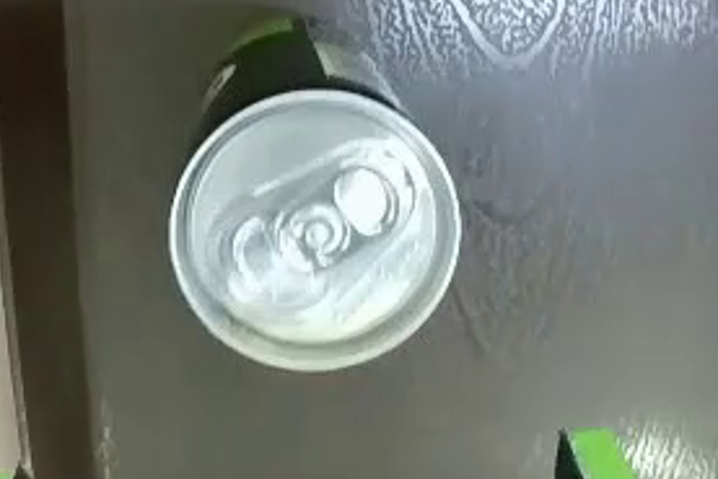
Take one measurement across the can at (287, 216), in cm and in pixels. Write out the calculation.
Physical size ≈ 5.1 cm
Edge pixels: (183, 293), (413, 124)
Apparent size = √((413 - 183)² + (293 - 124)²) = 285 px
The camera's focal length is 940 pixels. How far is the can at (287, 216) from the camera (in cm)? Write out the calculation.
Depth = focal length × physical size / apparent size = 940 × 5.1 / 285 = 16.8 cm
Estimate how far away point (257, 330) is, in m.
0.172
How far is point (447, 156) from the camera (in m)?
0.284
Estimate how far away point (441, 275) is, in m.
0.169
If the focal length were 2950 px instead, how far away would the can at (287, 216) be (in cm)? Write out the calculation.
Depth = focal length × physical size / apparent size = 2950 × 5.1 / 285 = 52.8 cm
